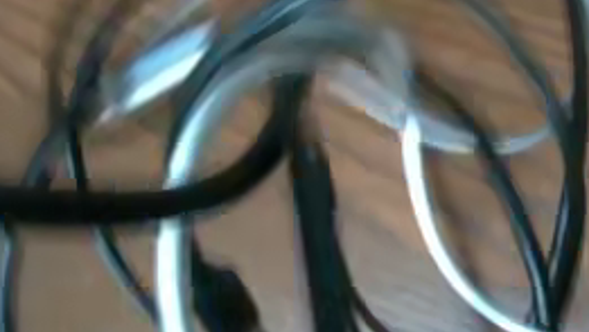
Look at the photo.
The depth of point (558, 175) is 25 cm.
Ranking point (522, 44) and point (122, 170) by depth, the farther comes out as point (122, 170).
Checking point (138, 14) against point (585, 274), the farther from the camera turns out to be point (138, 14).
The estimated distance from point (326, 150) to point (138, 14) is 12 cm.
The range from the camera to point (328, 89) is 29 cm.
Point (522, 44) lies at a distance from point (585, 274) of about 8 cm.
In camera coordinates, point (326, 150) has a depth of 29 cm.
